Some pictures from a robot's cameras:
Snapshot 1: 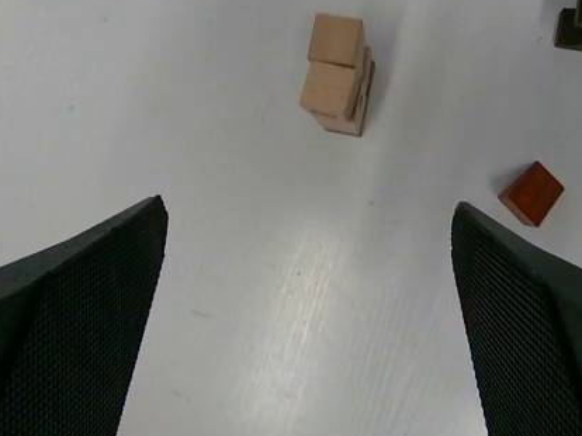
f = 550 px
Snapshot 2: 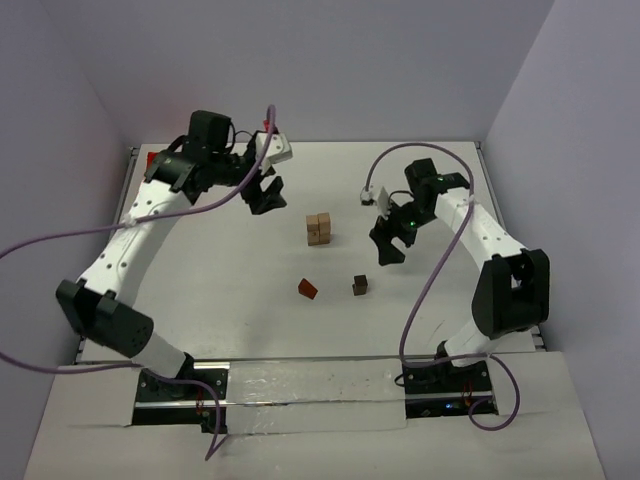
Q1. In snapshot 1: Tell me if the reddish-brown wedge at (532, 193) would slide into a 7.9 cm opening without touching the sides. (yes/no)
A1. yes

